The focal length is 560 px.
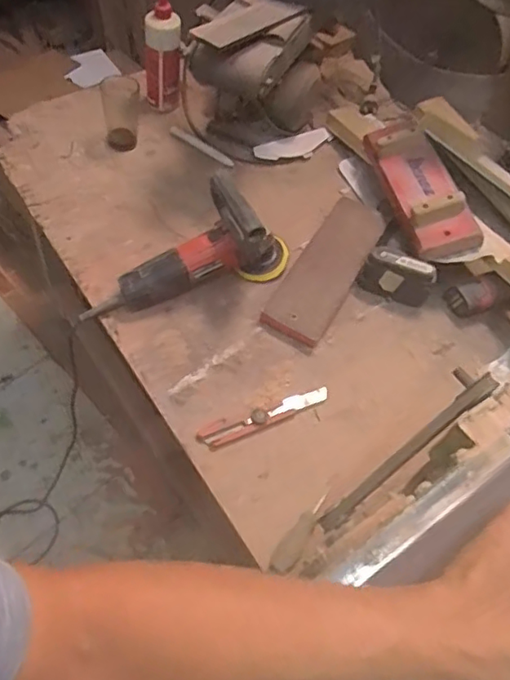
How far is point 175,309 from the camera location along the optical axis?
85.2 centimetres

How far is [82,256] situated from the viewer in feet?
2.934

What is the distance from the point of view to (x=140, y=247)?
35.97 inches

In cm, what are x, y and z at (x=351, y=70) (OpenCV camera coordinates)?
(21.9, -61.9, 126.3)

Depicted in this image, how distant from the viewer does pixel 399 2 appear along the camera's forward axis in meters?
1.214

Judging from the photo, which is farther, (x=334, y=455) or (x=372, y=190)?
(x=372, y=190)

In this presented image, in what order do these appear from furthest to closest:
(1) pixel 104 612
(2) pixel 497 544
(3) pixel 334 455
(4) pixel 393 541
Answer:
(3) pixel 334 455
(4) pixel 393 541
(2) pixel 497 544
(1) pixel 104 612

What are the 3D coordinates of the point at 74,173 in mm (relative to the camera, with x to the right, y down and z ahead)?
(-327, -303, 983)

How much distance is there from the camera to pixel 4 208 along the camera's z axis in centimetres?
177.5

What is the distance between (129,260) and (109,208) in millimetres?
104

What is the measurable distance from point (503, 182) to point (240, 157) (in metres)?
0.470

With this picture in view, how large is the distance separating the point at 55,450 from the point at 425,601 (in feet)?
3.982

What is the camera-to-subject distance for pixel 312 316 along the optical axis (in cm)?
87.0

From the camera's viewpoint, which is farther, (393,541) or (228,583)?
(393,541)

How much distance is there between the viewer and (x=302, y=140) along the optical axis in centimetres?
107.9

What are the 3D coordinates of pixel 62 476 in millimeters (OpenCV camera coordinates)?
(-475, 330, 1391)

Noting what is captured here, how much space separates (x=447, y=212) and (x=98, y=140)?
2.136ft

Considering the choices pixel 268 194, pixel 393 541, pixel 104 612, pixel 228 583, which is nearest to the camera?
pixel 104 612

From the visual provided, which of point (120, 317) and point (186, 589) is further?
point (120, 317)

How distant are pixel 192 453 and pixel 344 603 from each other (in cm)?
41.6

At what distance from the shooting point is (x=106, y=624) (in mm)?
307

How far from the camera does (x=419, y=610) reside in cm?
36.5

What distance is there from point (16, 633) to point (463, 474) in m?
0.365
